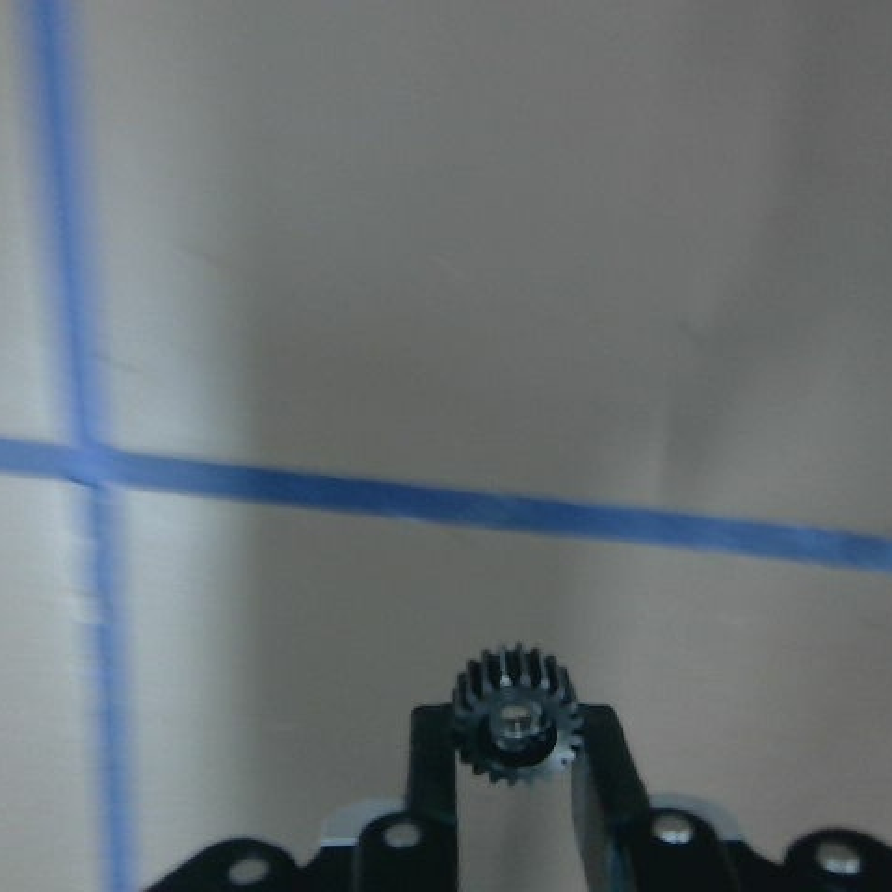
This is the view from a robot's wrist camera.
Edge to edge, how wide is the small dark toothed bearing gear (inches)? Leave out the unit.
0.8
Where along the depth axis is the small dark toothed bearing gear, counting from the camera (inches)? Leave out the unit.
5.9
